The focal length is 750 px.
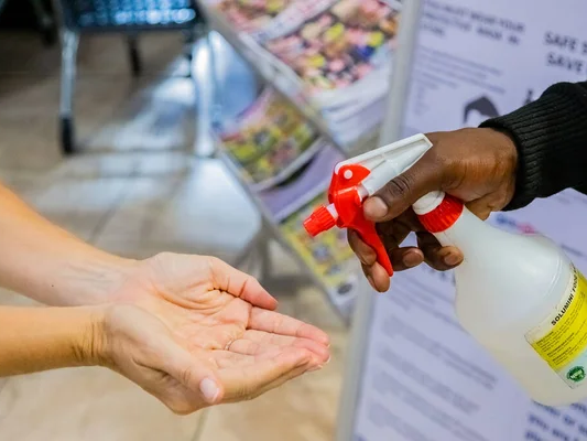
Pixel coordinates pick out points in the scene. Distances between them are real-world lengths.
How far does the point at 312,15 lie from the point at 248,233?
0.97 m

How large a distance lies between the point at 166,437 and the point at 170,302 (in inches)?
29.4

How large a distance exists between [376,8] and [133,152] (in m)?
1.57

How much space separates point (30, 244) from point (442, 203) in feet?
1.88

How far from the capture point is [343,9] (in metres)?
1.37

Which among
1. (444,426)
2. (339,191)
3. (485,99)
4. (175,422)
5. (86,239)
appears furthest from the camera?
(86,239)

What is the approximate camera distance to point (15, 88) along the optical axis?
320 centimetres

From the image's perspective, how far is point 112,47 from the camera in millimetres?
3617

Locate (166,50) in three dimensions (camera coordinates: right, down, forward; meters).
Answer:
(-0.60, -0.81, 3.55)

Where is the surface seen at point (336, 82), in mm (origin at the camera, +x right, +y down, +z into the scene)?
(73, -234, 1278)

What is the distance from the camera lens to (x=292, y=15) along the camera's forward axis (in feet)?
4.67

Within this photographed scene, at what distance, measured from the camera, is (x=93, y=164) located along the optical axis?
2633 mm

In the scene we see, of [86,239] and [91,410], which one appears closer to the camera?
[91,410]

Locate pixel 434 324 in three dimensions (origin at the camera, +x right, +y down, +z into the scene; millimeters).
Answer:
(213, 157, 1139)

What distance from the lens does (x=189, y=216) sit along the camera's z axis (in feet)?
7.71

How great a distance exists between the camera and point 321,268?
59.1 inches

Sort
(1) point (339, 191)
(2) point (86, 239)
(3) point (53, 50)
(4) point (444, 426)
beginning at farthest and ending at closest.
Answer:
1. (3) point (53, 50)
2. (2) point (86, 239)
3. (4) point (444, 426)
4. (1) point (339, 191)

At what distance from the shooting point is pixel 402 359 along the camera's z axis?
121 centimetres

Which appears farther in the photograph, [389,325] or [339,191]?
[389,325]

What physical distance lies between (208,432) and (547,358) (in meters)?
1.04

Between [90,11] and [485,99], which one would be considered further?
[90,11]

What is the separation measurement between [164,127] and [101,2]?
0.53 metres

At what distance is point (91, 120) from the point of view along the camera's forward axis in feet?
9.61
